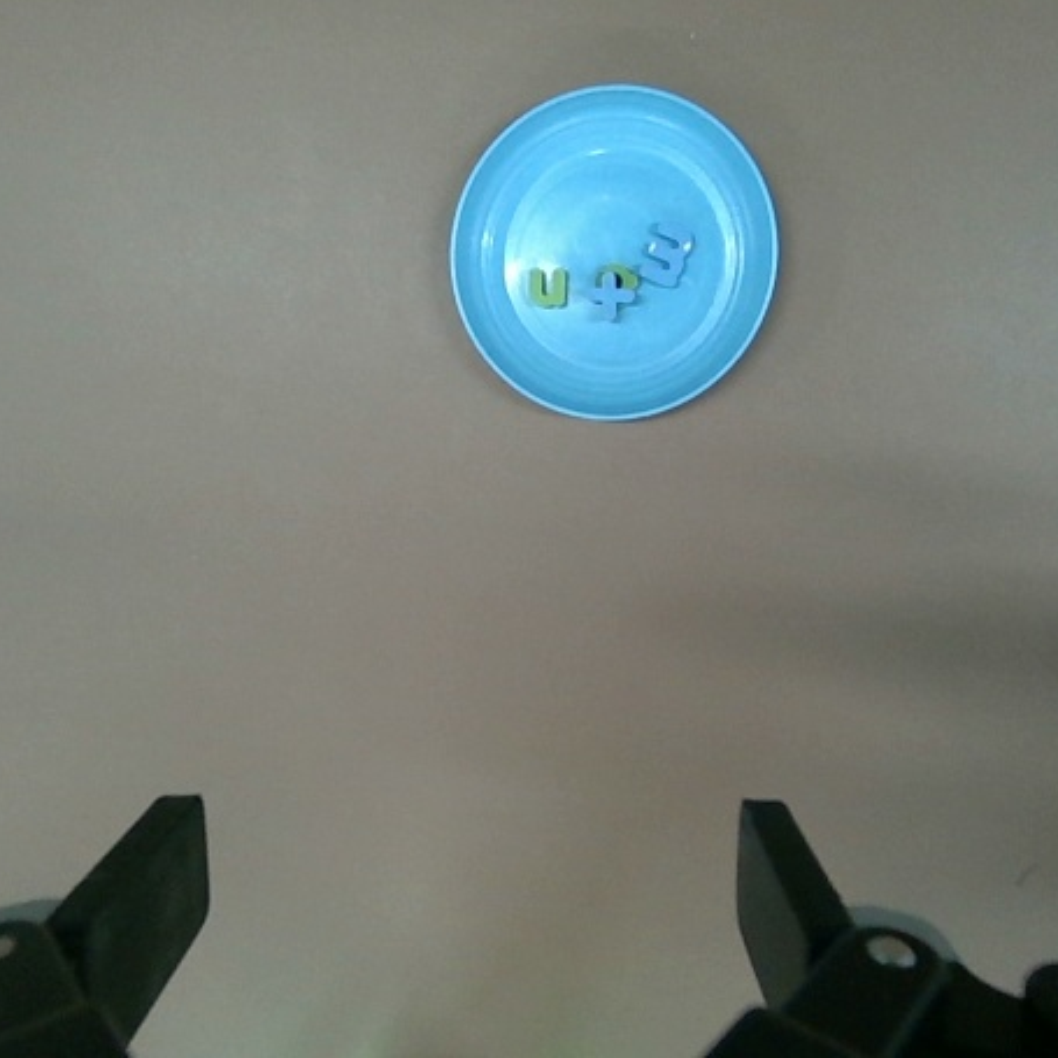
The blue plate measures 8.0 inches across.
